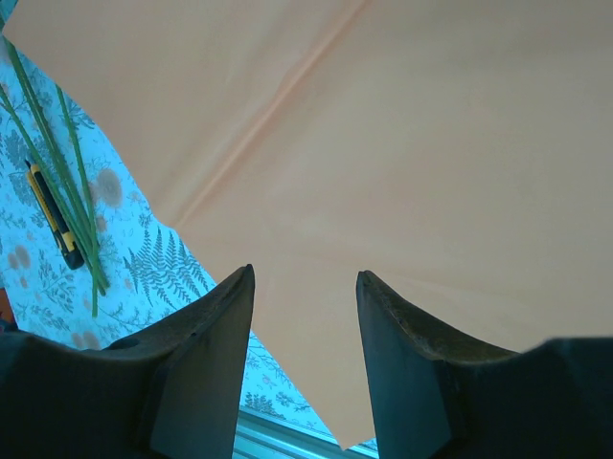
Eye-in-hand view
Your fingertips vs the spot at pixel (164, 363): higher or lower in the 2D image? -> Higher.
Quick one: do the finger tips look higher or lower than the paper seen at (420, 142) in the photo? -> Lower.
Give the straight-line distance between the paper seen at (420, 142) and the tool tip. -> Approximately 15.4 centimetres.
